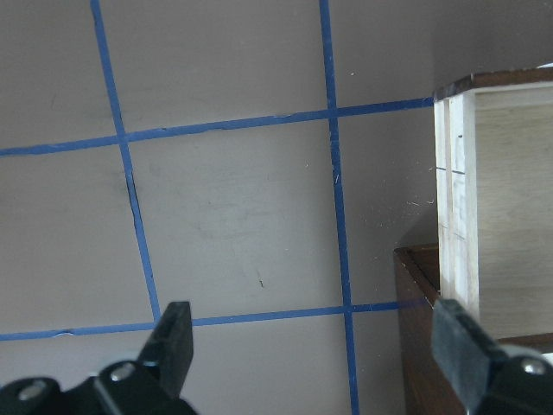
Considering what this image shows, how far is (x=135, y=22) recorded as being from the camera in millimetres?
429

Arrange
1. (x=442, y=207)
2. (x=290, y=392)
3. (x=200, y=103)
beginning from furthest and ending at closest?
1. (x=290, y=392)
2. (x=200, y=103)
3. (x=442, y=207)

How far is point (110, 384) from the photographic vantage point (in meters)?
0.094

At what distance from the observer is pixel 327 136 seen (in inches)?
17.73

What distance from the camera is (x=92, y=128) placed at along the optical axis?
1.501 ft

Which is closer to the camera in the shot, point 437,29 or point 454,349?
point 454,349

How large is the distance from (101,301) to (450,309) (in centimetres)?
48.0

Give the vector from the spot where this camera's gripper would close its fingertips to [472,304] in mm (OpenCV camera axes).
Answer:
(129, 34, 141)

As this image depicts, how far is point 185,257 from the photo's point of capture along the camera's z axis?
0.490m

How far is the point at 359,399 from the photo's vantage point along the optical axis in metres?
0.529

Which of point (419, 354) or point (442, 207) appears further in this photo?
point (419, 354)

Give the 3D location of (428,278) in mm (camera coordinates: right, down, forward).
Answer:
(141, 70, 393)

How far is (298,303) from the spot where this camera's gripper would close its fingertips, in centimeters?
34.9

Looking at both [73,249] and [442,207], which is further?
[73,249]

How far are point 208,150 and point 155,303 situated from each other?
207mm

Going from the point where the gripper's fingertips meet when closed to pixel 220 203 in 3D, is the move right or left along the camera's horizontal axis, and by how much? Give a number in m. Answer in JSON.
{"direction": "left", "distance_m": 0.085}

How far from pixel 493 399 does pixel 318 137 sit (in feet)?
1.276

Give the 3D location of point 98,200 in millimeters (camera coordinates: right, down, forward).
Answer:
(-219, -8, 477)

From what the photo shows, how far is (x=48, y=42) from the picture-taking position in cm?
43.7

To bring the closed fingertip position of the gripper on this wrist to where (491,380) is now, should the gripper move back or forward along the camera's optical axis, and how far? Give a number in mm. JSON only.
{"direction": "back", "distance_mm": 59}

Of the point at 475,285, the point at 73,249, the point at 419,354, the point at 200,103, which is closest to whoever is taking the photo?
the point at 475,285

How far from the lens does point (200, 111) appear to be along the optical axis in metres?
0.449

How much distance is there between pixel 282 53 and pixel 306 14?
45 mm

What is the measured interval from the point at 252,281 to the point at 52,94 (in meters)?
0.313

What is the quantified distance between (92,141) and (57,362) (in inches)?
11.86

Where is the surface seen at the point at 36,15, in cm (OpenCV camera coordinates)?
(-26.5, -20.5, 43.1)

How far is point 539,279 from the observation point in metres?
0.345
